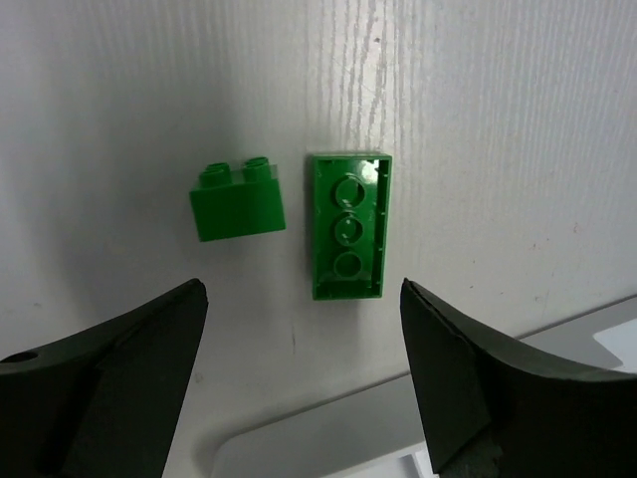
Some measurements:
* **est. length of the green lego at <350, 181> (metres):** 0.065
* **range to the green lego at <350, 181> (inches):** 6.3
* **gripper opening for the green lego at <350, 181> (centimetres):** 3.1
